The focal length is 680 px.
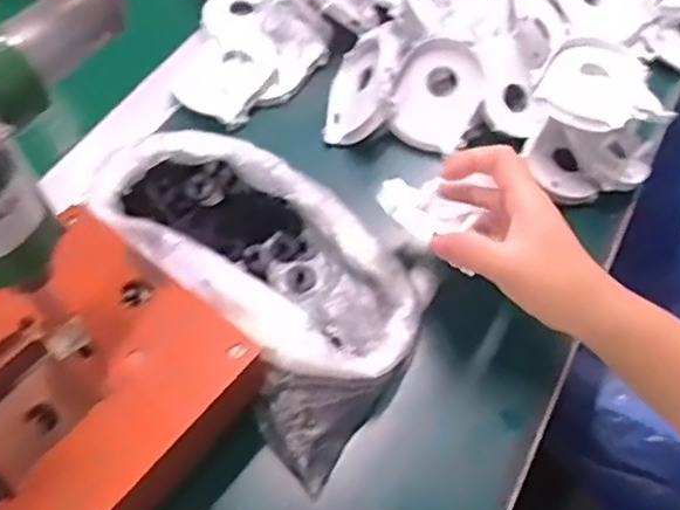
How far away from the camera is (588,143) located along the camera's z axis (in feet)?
1.56

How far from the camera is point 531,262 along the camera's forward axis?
0.37m

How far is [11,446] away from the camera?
37.1 cm

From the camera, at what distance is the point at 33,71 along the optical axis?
0.26 meters

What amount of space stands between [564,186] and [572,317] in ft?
0.45

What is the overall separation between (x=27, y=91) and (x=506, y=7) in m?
0.38

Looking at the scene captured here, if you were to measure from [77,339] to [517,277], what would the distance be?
9.56 inches

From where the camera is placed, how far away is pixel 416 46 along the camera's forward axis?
19.82 inches

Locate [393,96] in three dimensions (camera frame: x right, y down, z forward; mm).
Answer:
(41, -121, 510)

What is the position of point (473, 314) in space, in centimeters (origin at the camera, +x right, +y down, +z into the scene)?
(9.2, 4.1, 46.3)

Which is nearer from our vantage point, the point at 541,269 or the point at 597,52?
the point at 541,269

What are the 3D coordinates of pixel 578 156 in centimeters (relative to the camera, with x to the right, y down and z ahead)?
(17.3, -7.2, 47.9)

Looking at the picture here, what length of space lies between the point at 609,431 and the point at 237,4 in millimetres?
490

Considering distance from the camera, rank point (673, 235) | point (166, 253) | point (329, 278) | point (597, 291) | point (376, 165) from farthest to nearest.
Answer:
point (673, 235) > point (376, 165) > point (329, 278) > point (166, 253) > point (597, 291)

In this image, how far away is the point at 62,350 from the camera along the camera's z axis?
0.38 m

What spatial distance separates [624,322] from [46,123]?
978mm

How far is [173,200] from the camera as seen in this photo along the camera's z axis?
0.47 meters

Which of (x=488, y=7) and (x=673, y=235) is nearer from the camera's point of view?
(x=488, y=7)

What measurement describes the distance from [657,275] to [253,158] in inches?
27.99

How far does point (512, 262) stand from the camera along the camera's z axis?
37.5 centimetres

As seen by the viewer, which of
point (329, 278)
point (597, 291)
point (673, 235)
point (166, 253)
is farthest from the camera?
point (673, 235)

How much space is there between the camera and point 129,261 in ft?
1.28

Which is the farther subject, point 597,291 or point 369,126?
point 369,126
